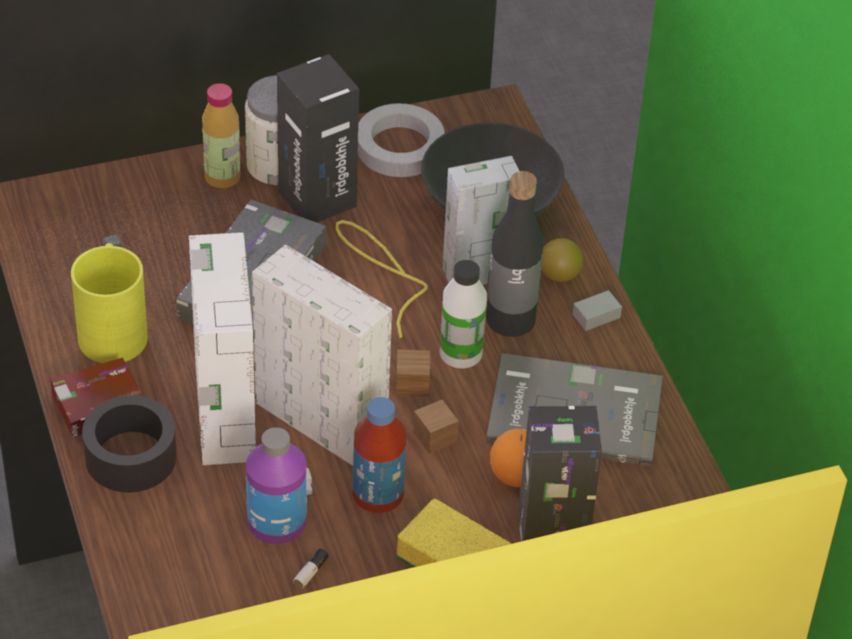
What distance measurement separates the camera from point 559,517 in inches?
102.57

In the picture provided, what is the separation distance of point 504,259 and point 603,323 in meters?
0.181

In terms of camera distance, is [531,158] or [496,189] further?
[531,158]

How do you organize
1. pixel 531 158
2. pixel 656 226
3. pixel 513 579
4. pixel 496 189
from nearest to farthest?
pixel 513 579 < pixel 496 189 < pixel 531 158 < pixel 656 226

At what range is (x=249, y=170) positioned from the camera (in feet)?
10.000

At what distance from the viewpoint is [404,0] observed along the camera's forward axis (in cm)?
318.5

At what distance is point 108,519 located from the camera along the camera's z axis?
2.666 meters

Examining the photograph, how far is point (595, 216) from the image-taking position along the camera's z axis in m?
4.358

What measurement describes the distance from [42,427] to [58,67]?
2.260ft

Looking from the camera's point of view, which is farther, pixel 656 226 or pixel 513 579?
pixel 656 226

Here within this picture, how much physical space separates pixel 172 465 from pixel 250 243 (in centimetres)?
33.8

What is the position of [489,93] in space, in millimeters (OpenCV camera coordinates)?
(84, -301, 3180)

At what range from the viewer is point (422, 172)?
2993mm

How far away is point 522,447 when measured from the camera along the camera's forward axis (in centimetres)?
268.0

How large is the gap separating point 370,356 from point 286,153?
439 millimetres

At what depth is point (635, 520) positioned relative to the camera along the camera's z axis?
93.78 inches

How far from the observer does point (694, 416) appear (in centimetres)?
337.3

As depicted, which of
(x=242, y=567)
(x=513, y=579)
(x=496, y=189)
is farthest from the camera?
(x=496, y=189)

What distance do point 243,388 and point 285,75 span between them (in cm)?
44.9

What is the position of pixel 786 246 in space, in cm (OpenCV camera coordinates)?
(44.1, -8.9, 293.1)

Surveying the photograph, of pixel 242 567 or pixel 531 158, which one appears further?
pixel 531 158

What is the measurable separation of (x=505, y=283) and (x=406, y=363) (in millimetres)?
151

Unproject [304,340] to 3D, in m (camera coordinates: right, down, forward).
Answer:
(-0.135, 0.023, 2.644)
